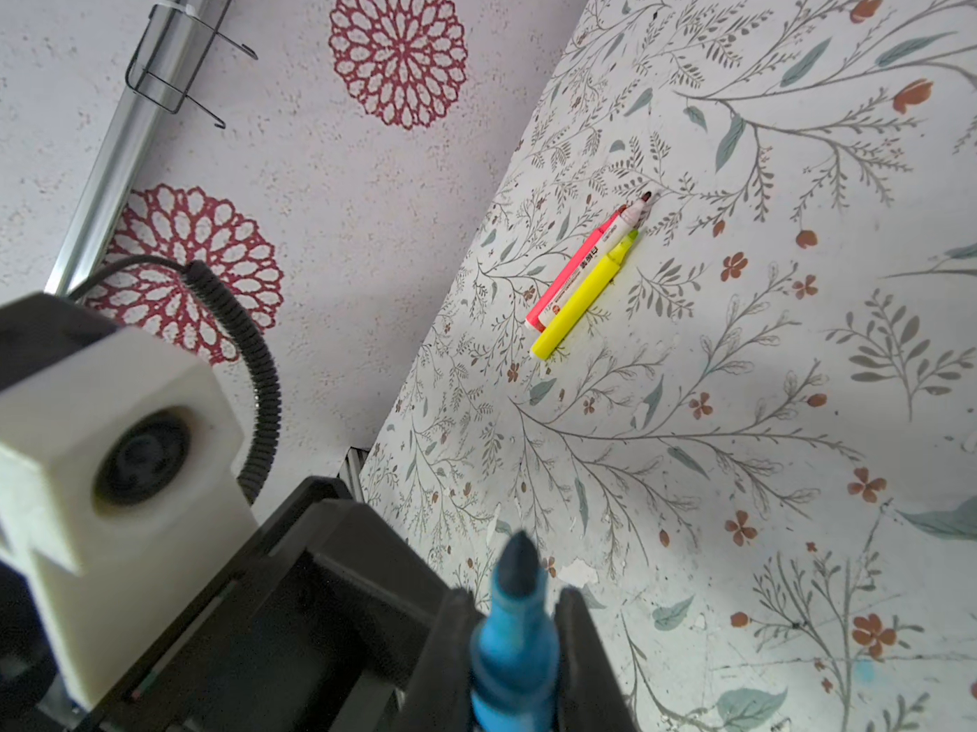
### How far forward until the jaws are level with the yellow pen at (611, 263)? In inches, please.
10.8

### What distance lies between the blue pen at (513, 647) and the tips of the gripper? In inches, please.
1.1

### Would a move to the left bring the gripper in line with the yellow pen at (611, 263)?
No.

